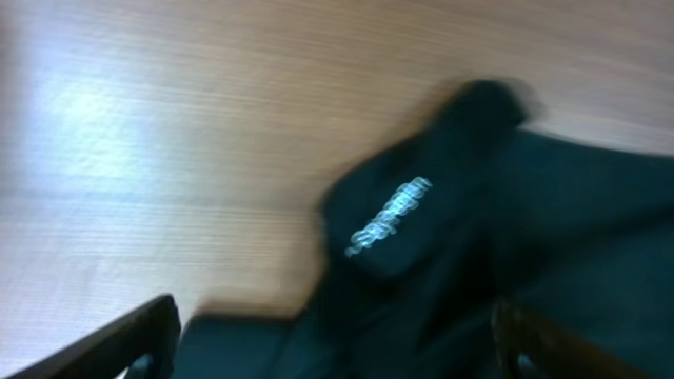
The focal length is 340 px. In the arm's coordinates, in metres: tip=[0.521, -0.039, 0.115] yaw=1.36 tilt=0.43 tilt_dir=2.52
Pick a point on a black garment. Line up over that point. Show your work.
Black garment: pixel (537, 224)
Going straight down, the gripper lands at: (300, 231)
Offset right in the image: about 0.172 m
Offset up in the image: about 0.000 m
Image right, in the arm's axes = (cos(yaw), sin(yaw)) = (cos(1.36), sin(1.36)) = (0.209, 0.978)
Image up, in the arm's axes = (-sin(yaw), cos(yaw)) = (-0.978, 0.209)
Move = offset right * image right + offset up * image up = 0.172 * (0.209, 0.978) + 0.000 * (-0.978, 0.209) = (0.036, 0.168) m
New position = tip + move = (0.521, -0.039) + (0.036, 0.168) = (0.557, 0.129) m
Distance to move = sqrt(0.036^2 + 0.168^2) = 0.172 m
Lined up already (within 0.02 m)? 0.172 >= 0.02, so no
